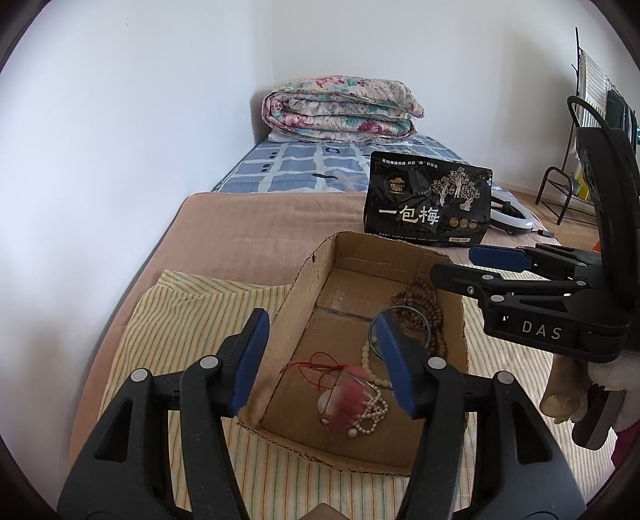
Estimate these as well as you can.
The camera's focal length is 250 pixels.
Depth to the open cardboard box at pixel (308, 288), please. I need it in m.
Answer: 0.280 meters
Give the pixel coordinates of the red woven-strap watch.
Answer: not in view
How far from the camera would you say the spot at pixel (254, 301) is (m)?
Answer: 0.302 meters
